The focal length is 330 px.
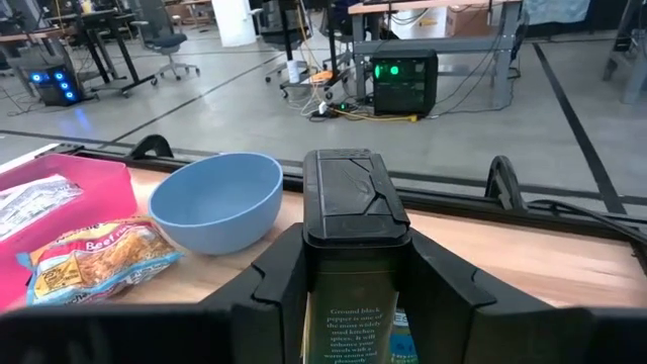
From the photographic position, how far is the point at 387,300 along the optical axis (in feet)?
0.322

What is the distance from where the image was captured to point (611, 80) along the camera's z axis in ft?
9.988

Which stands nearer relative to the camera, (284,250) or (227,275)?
(284,250)

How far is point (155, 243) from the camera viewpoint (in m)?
0.343

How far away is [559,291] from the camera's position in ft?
0.959

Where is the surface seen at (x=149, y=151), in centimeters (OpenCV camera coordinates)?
(-32.5, -5.9, 61.0)

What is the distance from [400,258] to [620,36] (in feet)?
13.128

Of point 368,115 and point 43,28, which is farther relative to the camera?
point 43,28

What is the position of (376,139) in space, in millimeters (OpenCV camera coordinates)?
(409, -341, 2557)

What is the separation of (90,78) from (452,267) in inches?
224.54

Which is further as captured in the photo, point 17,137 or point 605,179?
point 17,137

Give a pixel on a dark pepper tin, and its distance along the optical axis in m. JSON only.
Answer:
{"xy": [353, 243], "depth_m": 0.090}

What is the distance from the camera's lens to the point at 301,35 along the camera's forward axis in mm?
3506

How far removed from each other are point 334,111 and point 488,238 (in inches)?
109.12

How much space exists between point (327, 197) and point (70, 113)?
16.115 feet

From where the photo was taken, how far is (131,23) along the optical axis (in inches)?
177.91

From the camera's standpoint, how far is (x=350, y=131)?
2.713 metres

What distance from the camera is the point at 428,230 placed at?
37.7cm
